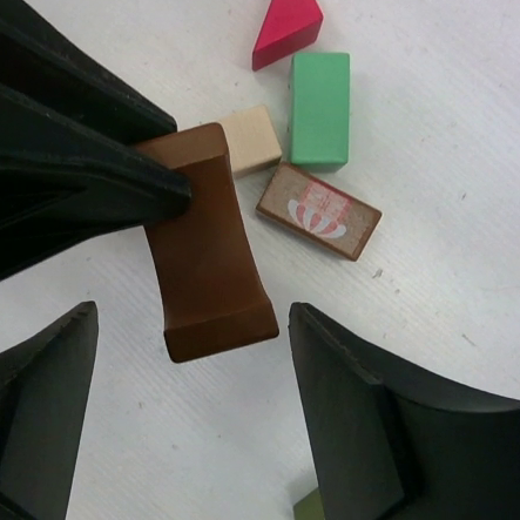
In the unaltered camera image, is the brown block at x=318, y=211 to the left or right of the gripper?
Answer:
right
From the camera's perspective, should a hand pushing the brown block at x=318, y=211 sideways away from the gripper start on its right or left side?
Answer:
left
